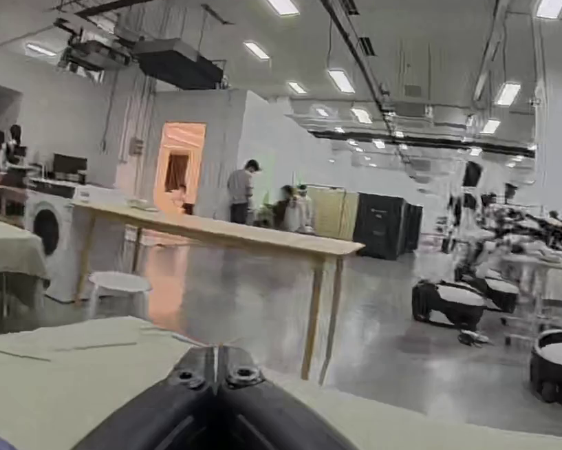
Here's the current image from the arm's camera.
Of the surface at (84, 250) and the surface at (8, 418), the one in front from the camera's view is the surface at (8, 418).
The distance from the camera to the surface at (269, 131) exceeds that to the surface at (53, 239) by 17.2 ft.
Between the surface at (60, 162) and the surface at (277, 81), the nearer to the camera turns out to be the surface at (60, 162).
